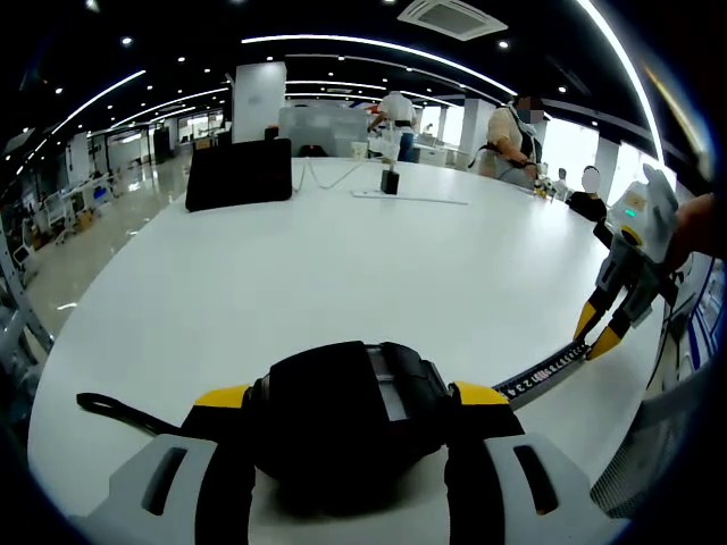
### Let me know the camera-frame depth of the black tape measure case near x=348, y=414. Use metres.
0.062 metres

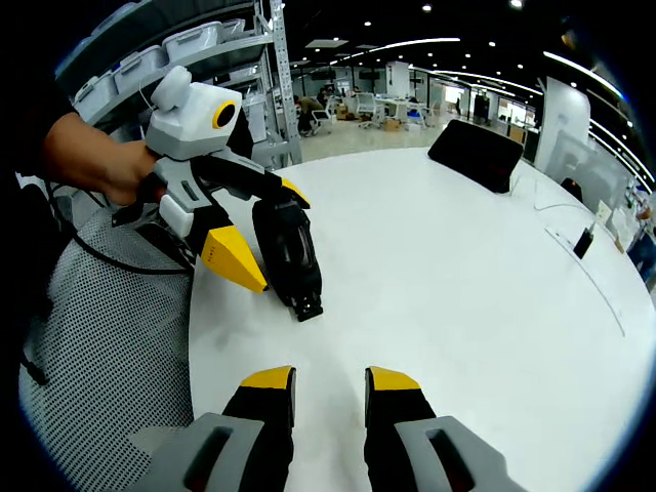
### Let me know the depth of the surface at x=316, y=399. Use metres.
0.141 metres

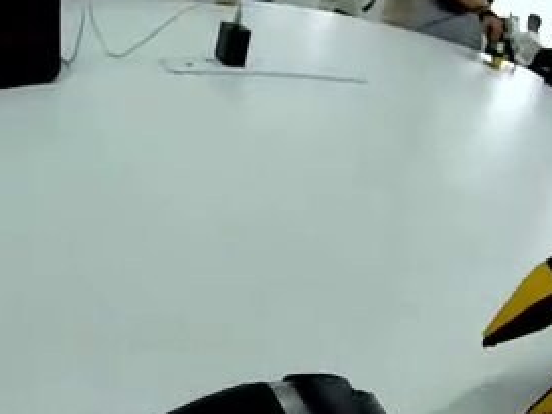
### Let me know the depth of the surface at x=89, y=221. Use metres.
0.254 metres

